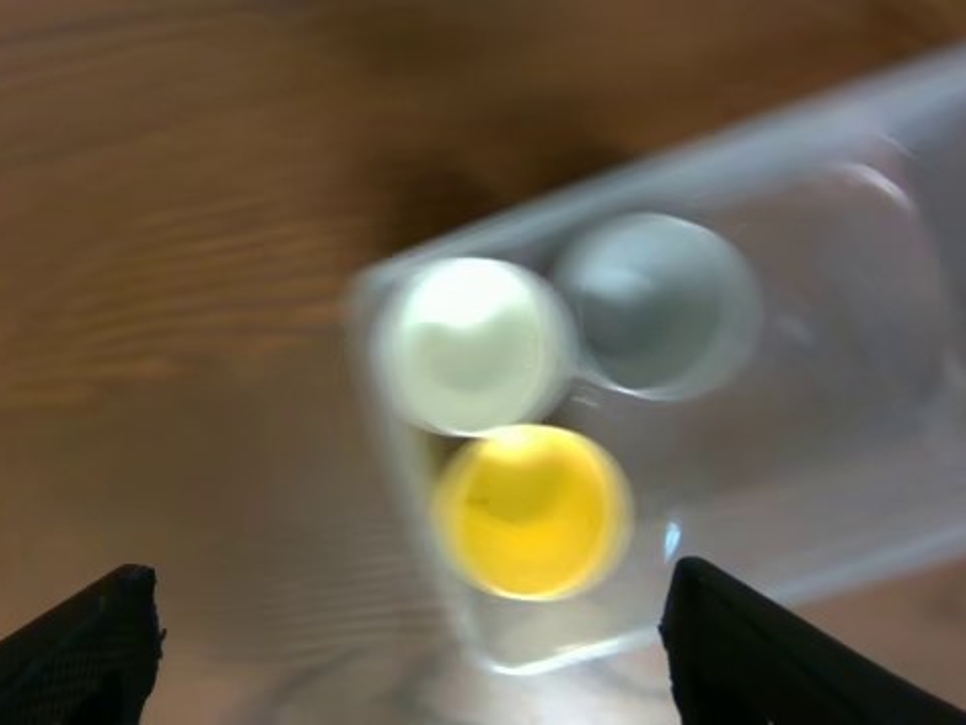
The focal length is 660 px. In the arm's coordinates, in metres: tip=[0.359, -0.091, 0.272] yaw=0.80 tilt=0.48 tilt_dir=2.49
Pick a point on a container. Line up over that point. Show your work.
Container: pixel (832, 470)
Going straight down, the gripper lands at: (425, 430)
Gap right in the picture ≈ 0.226 m
Gap up in the picture ≈ -0.019 m
Picture right, in the arm's axes = (cos(yaw), sin(yaw)) = (cos(0.80), sin(0.80)) = (0.697, 0.717)
Picture up, in the arm's axes = (-sin(yaw), cos(yaw)) = (-0.717, 0.697)
Move = gap right × picture right + gap up × picture up = 0.226 × (0.697, 0.717) + (-0.019) × (-0.717, 0.697) = (0.171, 0.149) m
Target = tip + move = (0.359, -0.091) + (0.171, 0.149) = (0.530, 0.058) m
Distance to move = √(0.171² + 0.149²) = 0.227 m
Already lined up (within 0.02 m)? 0.227 ≥ 0.02, so no
